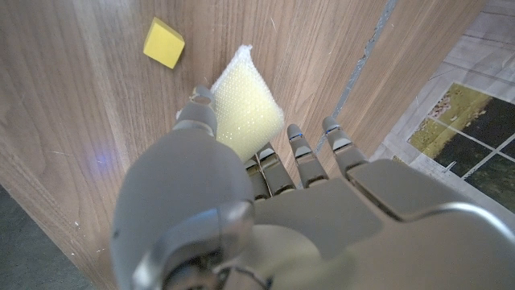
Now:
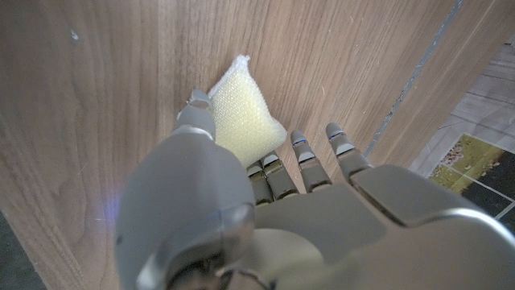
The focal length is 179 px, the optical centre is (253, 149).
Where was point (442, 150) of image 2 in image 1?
[430, 102]
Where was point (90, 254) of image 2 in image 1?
[61, 183]
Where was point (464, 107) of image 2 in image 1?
[458, 52]
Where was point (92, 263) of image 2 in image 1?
[67, 192]
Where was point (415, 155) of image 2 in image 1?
[403, 110]
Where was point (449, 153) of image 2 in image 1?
[437, 105]
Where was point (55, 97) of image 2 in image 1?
out of view
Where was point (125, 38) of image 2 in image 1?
out of view
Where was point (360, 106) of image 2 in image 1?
[324, 45]
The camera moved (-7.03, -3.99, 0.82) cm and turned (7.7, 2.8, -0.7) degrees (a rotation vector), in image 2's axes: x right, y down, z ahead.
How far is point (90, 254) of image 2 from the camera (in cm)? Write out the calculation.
In image 1: (61, 183)
Lens distortion: small, but non-square pixels can throw off triangulation
Estimated depth ~ 19.2 cm
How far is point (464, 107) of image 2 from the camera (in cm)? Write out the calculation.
In image 1: (458, 52)
Lens distortion: small, but non-square pixels can throw off triangulation
Estimated depth ~ 41.2 cm
